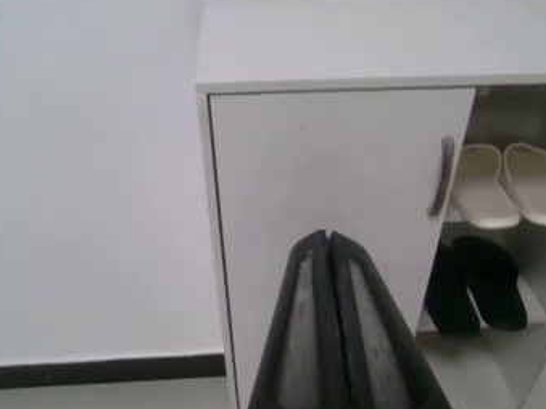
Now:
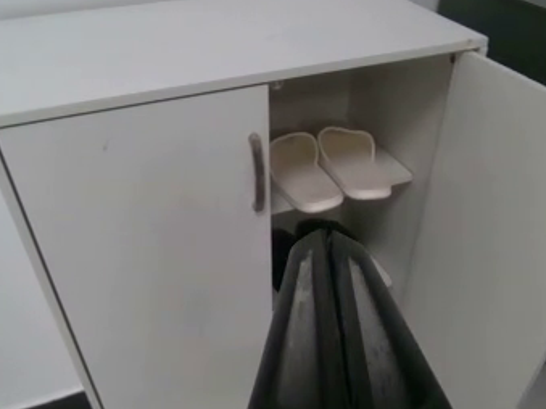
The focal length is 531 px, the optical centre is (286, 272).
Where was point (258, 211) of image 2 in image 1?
[432, 216]
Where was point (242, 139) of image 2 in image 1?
[435, 140]
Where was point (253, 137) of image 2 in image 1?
[447, 140]
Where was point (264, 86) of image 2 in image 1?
[472, 89]
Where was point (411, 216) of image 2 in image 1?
out of view
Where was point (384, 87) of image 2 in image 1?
out of view
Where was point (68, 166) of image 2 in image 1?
[266, 140]
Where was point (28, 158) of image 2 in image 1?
[234, 126]
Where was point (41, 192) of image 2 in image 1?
[237, 160]
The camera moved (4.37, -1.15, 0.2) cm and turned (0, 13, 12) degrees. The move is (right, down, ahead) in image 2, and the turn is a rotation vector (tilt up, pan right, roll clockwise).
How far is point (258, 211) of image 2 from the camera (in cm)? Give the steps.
In image 1: (432, 216)
Lens distortion: small
Without the rotation = (432, 216) rotated by (0, -13, -12) degrees = (295, 202)
Parallax in x = 295 − 258 = 37 px
Pixels from centre = 295 − 286 = 9 px
Depth = (focal length × move right − pixels from centre × move ahead) ÷ parallax = (531 × 4.37 − 9 × 0.2) ÷ 37 = (2320.47 − 1.8) ÷ 37 = 2318.67 ÷ 37 = 62.7 cm
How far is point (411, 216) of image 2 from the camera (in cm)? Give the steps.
In image 1: out of view, so can't triangulate
Depth ≈ 84.8 cm
